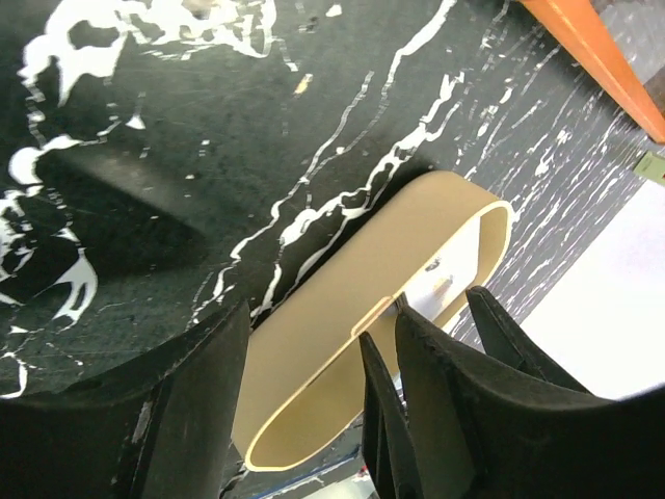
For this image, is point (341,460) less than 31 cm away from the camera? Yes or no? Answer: No.
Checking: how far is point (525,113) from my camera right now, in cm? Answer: ~25.8 cm.
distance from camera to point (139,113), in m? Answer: ~0.110 m.
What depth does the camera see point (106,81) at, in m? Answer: ~0.100 m.
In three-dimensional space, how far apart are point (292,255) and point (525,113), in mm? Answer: ~182 mm.
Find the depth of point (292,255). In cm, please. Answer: ~19.1 cm.
